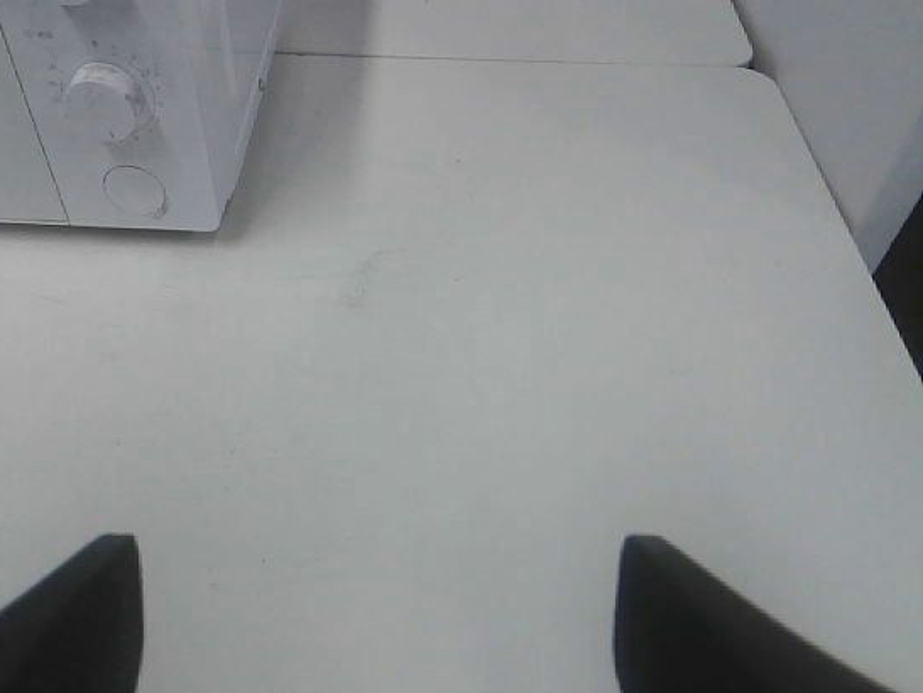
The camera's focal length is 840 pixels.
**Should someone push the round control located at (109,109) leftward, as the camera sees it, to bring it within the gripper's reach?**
No.

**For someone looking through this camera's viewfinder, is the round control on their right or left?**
Left.

